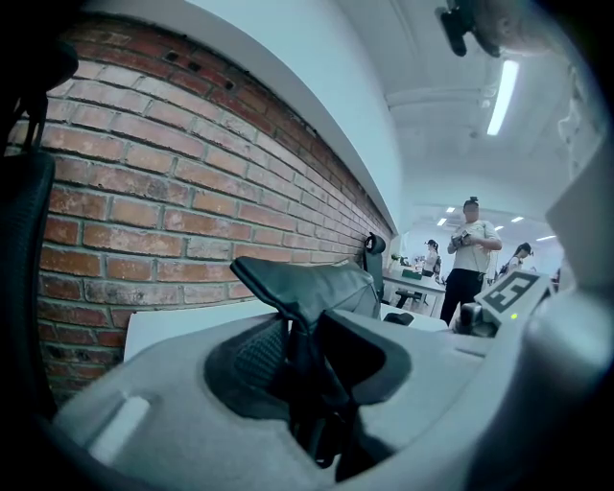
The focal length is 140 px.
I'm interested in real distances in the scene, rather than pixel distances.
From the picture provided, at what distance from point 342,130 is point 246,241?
541 millimetres

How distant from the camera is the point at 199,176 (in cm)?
27.7

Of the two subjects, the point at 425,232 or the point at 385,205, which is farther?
the point at 425,232

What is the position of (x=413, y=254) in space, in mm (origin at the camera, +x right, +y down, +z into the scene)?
(2543, 259, 2998)

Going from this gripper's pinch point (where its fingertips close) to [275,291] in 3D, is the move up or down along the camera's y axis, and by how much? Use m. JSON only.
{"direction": "up", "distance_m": 0.021}

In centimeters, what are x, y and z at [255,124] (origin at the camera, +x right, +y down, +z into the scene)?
(-15.3, -36.3, 35.1)

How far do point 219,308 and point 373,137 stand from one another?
1191mm

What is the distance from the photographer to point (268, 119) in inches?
14.81

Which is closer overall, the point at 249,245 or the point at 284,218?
the point at 249,245

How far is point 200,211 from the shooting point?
0.973ft

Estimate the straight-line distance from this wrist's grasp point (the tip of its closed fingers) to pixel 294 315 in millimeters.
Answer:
24

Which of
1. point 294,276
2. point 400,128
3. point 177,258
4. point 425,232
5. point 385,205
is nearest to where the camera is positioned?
point 294,276

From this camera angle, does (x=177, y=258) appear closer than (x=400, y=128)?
Yes

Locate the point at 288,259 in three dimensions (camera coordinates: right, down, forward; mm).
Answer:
(-69, 60, 547)

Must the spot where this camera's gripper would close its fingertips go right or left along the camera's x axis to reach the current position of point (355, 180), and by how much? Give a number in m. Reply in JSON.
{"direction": "right", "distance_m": 0.329}

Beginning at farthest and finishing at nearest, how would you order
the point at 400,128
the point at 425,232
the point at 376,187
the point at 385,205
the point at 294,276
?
the point at 425,232 > the point at 400,128 > the point at 385,205 > the point at 376,187 > the point at 294,276

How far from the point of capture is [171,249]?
25.4 cm

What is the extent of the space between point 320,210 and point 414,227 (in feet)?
11.283

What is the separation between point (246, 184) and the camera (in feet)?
1.230

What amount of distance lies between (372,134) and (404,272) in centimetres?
163.6

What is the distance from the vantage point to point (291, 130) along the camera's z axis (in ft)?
1.489

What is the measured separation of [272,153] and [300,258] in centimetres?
40.7

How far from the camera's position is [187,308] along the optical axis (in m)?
0.288

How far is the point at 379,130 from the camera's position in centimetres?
89.2

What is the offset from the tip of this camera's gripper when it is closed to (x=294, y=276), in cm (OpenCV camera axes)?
(-1.8, -2.7, 0.2)

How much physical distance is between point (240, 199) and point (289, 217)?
19.3 cm

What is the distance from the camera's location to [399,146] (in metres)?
1.996
